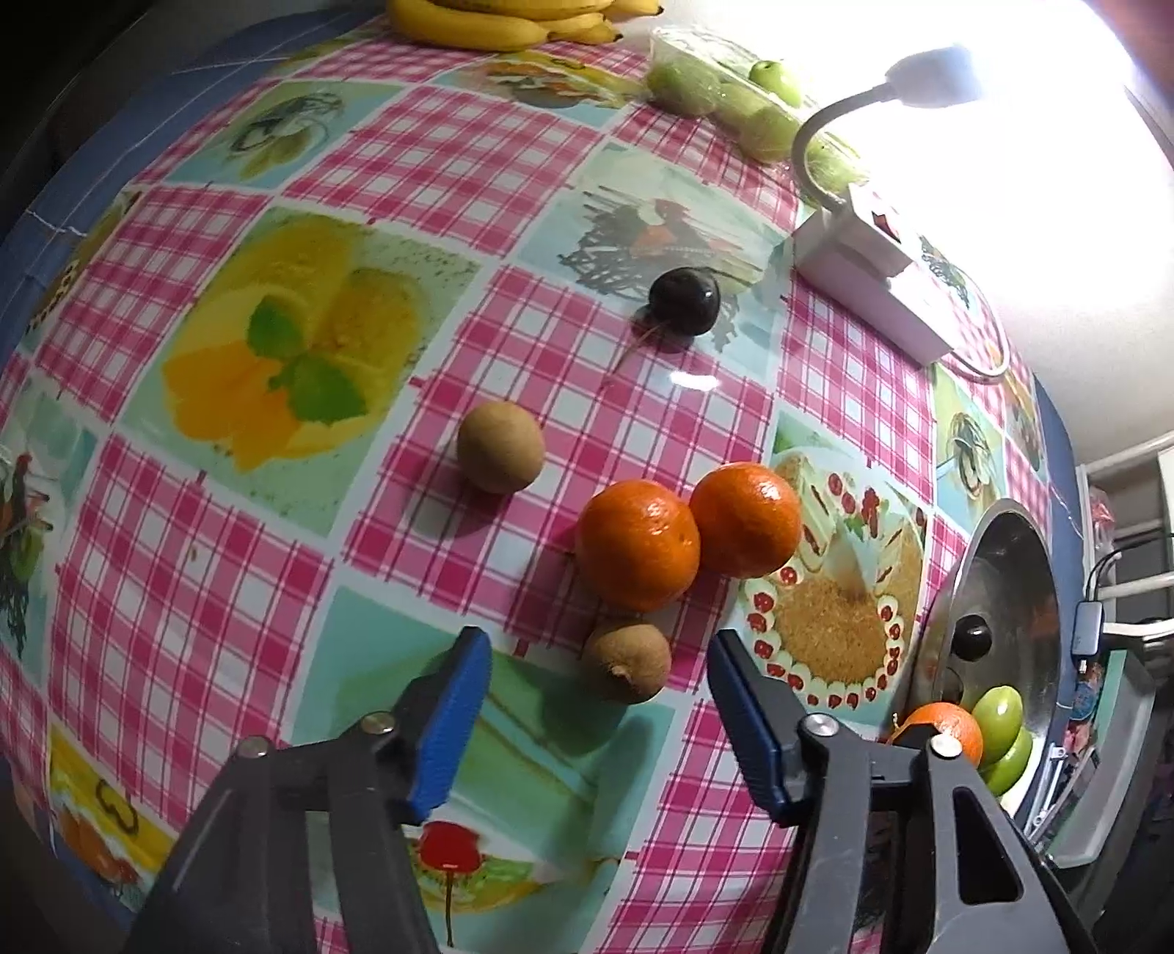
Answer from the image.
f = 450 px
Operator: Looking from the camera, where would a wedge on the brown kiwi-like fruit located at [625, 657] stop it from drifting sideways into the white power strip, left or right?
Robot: right
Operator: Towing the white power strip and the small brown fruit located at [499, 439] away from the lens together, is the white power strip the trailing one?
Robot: no
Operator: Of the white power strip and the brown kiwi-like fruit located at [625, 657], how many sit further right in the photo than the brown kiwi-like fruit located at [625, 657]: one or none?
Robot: one
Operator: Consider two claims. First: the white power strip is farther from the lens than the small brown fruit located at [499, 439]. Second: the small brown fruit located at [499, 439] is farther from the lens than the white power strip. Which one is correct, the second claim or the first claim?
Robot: the first claim
